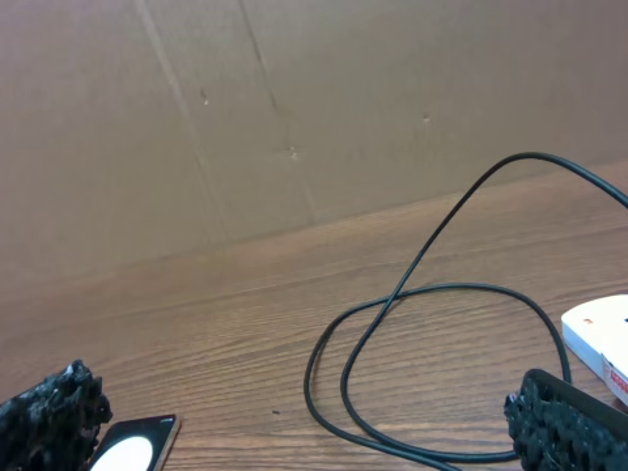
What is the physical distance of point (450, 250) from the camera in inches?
18.64

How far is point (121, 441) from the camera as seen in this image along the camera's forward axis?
361 millimetres

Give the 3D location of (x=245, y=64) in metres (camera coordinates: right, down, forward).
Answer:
(-0.093, -0.233, 0.575)

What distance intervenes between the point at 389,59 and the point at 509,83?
0.153 metres

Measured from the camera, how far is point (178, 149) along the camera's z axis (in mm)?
647

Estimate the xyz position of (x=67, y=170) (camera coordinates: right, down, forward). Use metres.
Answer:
(-0.409, -0.107, 0.699)

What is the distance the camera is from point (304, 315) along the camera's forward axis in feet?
1.479

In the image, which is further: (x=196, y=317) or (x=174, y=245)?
(x=174, y=245)

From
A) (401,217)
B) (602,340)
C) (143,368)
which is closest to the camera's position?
(602,340)

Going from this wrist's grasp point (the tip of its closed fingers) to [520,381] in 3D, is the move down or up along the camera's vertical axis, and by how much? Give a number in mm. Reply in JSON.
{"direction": "down", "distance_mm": 68}

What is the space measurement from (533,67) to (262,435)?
510mm

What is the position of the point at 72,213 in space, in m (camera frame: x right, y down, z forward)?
(-0.421, -0.038, 0.736)

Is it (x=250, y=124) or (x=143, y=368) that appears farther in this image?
(x=250, y=124)

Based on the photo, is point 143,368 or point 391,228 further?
point 391,228

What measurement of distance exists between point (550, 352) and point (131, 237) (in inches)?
25.70

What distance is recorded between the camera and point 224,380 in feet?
1.315

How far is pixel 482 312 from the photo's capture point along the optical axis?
37.2cm

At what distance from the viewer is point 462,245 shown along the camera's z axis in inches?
18.76

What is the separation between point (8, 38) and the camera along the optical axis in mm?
618

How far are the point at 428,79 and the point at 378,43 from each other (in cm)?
7.8

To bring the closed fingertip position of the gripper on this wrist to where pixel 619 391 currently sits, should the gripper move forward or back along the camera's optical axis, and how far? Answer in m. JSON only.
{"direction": "forward", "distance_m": 0.140}

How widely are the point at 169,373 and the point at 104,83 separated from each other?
17.41 inches

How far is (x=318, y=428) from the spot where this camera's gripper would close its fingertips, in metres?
0.249

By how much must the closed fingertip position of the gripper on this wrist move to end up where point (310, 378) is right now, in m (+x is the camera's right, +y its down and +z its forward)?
(-0.003, 0.089, 0.272)

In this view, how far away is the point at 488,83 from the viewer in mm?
532

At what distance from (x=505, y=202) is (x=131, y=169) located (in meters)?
0.555

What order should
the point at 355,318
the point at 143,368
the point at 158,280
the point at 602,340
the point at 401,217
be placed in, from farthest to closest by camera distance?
1. the point at 158,280
2. the point at 401,217
3. the point at 143,368
4. the point at 355,318
5. the point at 602,340
